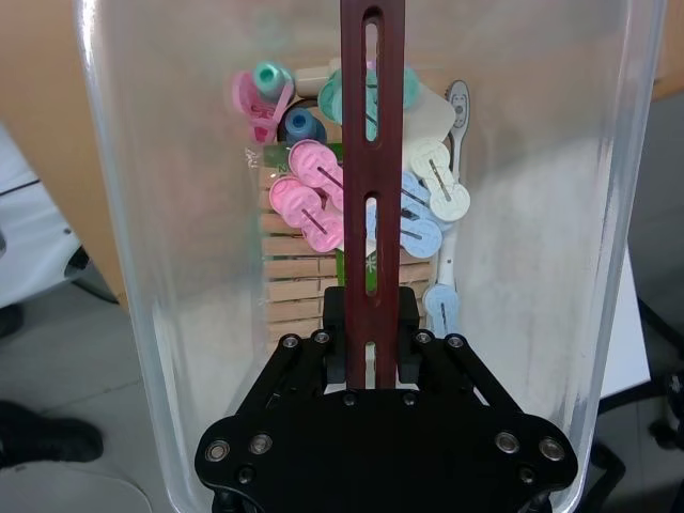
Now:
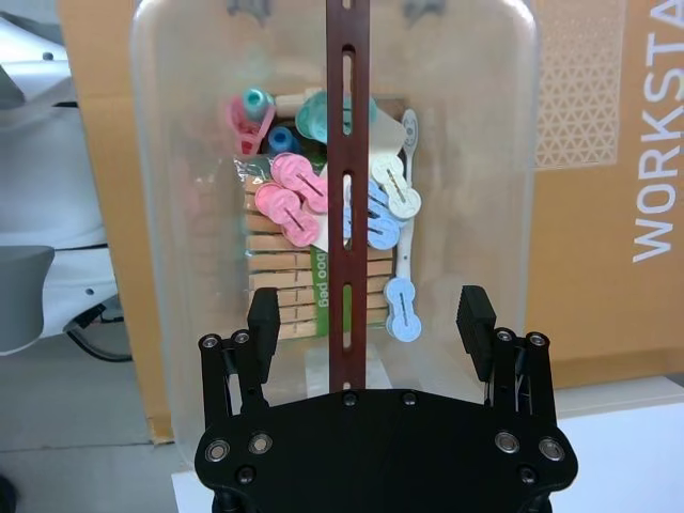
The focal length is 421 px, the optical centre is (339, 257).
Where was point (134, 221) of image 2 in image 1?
[32, 123]
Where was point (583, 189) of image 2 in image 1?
out of view
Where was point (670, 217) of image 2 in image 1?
out of view
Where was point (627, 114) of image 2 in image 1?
out of view
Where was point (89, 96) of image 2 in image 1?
out of view
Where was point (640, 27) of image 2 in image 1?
out of view
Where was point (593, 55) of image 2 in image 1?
out of view
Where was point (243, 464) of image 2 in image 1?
on the gripper
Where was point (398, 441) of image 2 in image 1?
on the gripper
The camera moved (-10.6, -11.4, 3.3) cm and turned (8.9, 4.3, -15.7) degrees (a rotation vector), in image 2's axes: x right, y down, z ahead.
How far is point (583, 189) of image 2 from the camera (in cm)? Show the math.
In image 1: out of view, so can't triangulate
Estimated depth ≈ 38.4 cm
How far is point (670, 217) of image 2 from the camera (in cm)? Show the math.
In image 1: out of view, so can't triangulate
Estimated depth ≈ 39.6 cm
